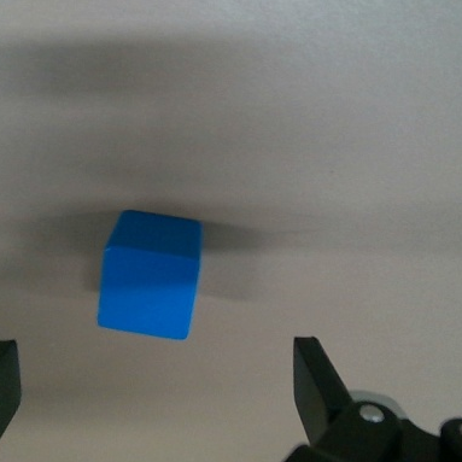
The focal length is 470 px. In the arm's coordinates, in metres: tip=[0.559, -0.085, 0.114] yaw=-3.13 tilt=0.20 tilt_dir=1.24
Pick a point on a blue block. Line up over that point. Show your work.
Blue block: at (151, 269)
Going straight down, the gripper lands at: (176, 239)
Offset right in the image ≈ -0.012 m
Offset up in the image ≈ -0.011 m
Image right, in the arm's axes = (cos(yaw), sin(yaw)) = (cos(-3.13), sin(-3.13)) = (-1.000, -0.012)
Image up, in the arm's axes = (-sin(yaw), cos(yaw)) = (0.012, -1.000)
Move = offset right × image right + offset up × image up = -0.012 × (-1.000, -0.012) + (-0.011) × (0.012, -1.000) = (0.012, 0.011) m
Goal = tip + move = (0.559, -0.085) + (0.012, 0.011) = (0.571, -0.074) m
Length of the move = √(0.012² + 0.011²) = 0.016 m
Lined up before moving (within 0.02 m)? 0.016 < 0.02, so yes
